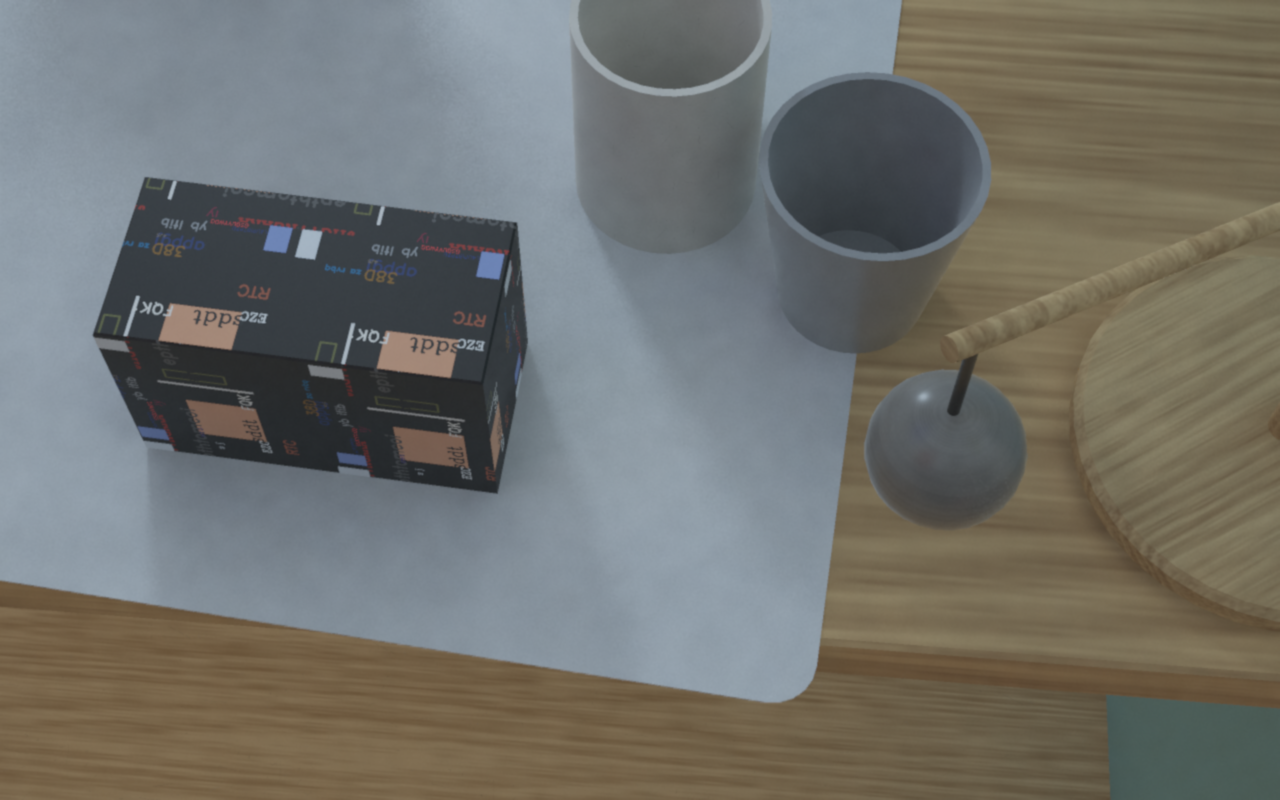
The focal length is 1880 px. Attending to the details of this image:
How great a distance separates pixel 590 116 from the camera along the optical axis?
668 mm

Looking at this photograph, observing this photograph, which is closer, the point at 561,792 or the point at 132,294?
the point at 132,294

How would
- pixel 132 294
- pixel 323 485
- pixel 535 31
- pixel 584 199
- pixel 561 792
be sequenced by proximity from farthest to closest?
pixel 561 792, pixel 535 31, pixel 584 199, pixel 323 485, pixel 132 294

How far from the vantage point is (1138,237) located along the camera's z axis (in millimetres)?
726

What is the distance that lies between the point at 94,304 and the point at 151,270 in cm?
9.8

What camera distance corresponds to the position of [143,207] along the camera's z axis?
632 millimetres

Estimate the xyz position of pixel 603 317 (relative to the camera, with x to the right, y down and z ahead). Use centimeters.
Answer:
(-1.4, -3.1, 70.6)

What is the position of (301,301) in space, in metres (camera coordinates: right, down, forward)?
(-0.110, -0.032, 0.614)

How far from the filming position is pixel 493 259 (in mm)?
623

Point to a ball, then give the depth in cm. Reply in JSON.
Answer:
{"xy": [945, 451], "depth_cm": 48.1}

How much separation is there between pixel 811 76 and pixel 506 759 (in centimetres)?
84.1

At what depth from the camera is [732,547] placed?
2.166 ft

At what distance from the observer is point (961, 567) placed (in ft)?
2.160

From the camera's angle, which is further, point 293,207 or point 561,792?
point 561,792

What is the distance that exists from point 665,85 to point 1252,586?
0.948 ft

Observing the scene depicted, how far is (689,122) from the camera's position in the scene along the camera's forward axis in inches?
25.57

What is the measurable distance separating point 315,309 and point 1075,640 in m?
0.280

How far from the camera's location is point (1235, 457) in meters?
0.664
